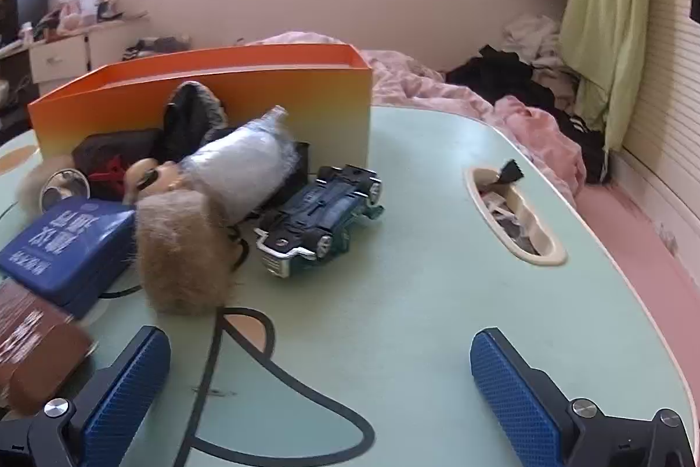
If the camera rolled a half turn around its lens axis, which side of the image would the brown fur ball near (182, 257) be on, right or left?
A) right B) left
A)
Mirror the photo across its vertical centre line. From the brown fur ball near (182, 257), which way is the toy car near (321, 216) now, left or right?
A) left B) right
A)
